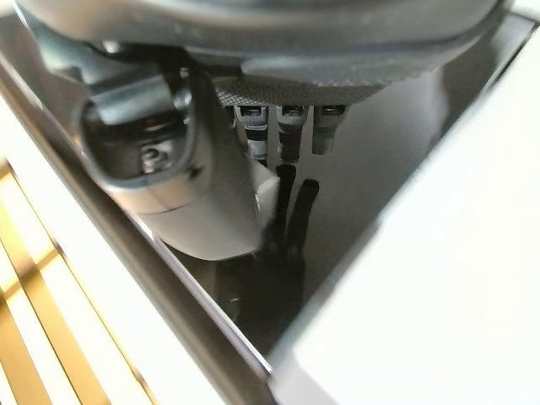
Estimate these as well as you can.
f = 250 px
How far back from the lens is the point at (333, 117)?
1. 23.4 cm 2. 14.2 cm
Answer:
2
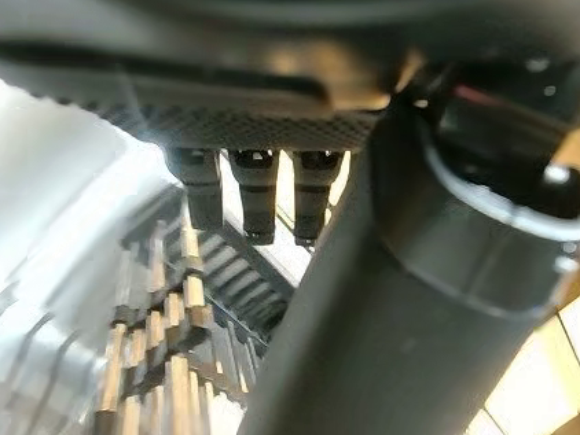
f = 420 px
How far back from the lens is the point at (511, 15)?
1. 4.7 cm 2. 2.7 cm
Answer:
1
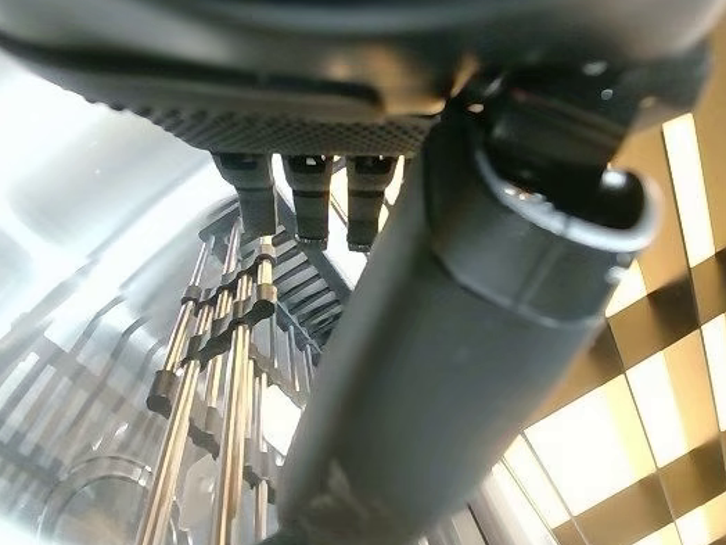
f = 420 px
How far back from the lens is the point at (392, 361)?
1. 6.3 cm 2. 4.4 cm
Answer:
1
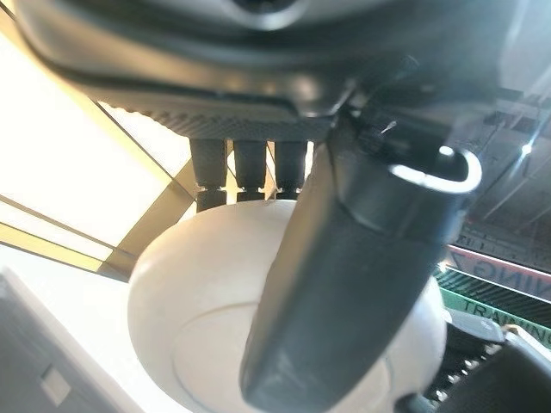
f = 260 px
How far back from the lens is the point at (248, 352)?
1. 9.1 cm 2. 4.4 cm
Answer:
1
